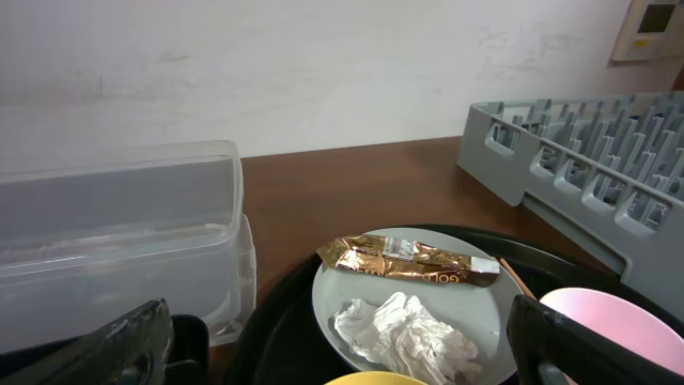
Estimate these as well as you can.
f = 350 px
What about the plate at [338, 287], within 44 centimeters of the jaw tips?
Yes
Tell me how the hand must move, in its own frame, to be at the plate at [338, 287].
Left by 0.4 centimeters, down by 15.2 centimeters, forward by 18.6 centimeters
